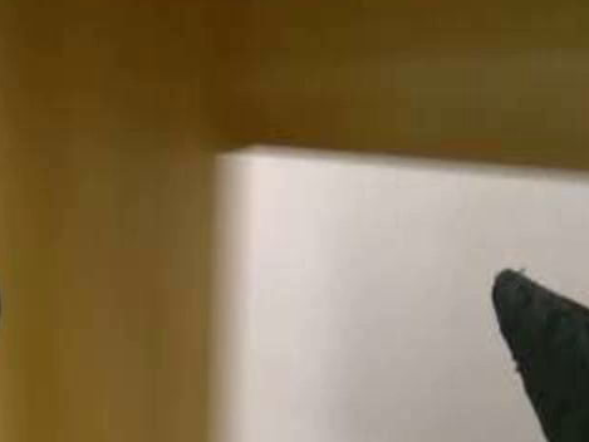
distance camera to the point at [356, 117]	54 cm
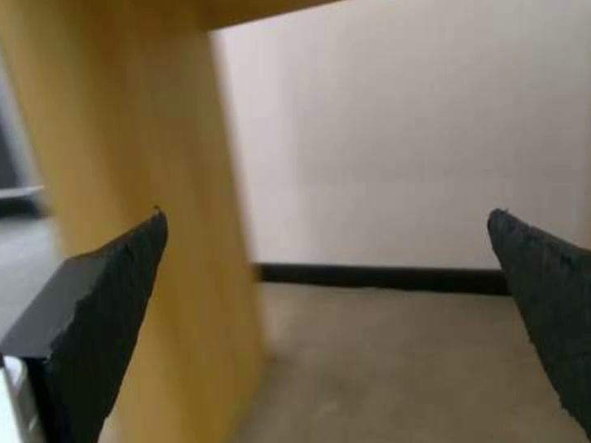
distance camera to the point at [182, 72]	60 cm
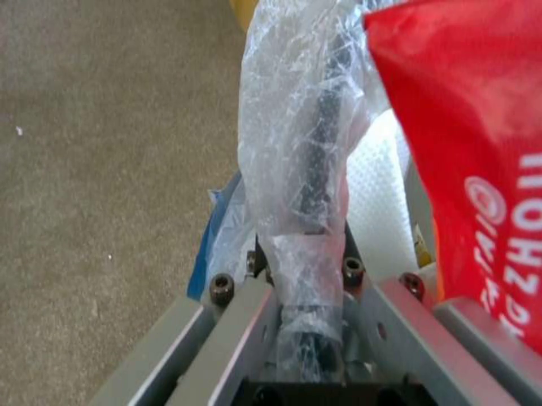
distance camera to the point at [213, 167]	50 cm
